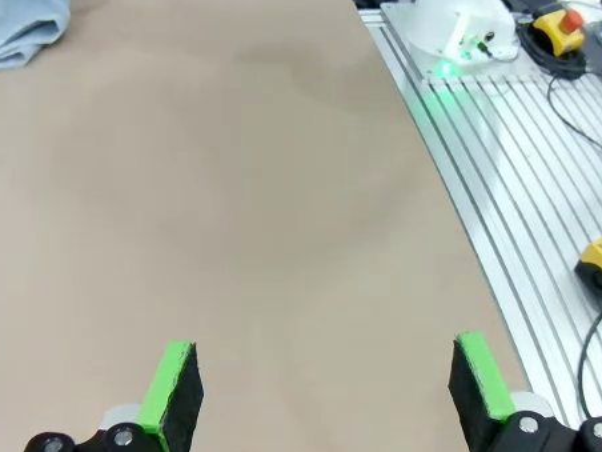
the towel at 0,18 depth:
55.1 cm
measured depth of point 9,110:
49.3 cm
Euclidean point 524,187–the towel at 0,18:
78.3 cm
